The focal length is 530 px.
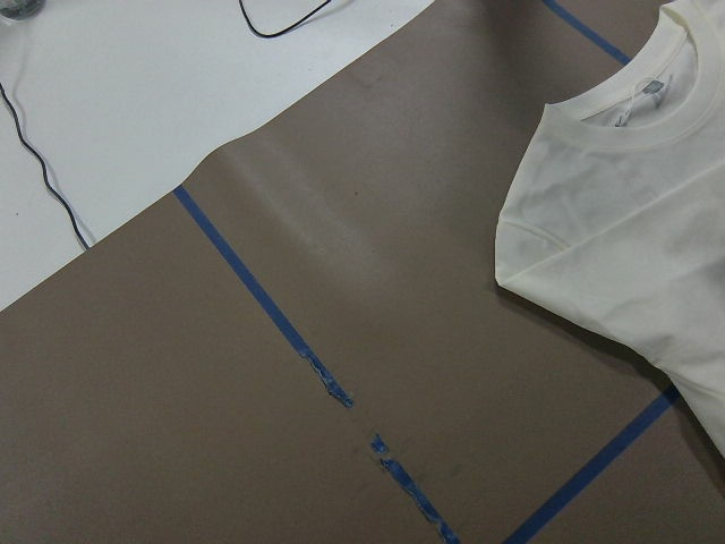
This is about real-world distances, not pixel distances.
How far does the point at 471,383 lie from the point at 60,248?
0.478m

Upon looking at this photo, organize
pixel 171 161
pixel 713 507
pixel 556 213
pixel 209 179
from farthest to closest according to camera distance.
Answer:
pixel 171 161 > pixel 209 179 > pixel 556 213 > pixel 713 507

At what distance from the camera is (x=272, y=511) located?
0.381m

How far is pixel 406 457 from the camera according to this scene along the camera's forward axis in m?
0.386

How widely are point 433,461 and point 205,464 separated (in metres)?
0.171

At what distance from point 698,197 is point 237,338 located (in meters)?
0.397

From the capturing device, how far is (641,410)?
38.3cm

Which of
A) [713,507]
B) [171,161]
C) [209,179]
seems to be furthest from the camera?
[171,161]

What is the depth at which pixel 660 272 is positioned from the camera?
415 mm

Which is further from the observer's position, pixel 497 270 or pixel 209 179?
pixel 209 179

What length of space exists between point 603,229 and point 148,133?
1.704 feet

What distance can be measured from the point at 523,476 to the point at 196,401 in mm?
252

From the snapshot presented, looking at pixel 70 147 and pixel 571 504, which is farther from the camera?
pixel 70 147

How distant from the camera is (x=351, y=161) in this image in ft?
1.567

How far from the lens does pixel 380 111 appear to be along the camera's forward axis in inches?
19.42

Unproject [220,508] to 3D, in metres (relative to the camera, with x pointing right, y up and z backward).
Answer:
(-0.105, -0.171, -0.385)

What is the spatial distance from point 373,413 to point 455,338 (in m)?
0.086

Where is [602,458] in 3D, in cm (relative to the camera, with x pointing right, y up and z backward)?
(17.0, -13.0, -37.4)

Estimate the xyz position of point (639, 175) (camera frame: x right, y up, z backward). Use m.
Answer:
(0.235, 0.085, -0.447)

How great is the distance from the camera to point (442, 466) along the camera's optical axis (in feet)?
1.253

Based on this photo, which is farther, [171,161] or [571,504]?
[171,161]

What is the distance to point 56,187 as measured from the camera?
0.623 metres

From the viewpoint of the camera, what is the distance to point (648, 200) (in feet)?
1.440
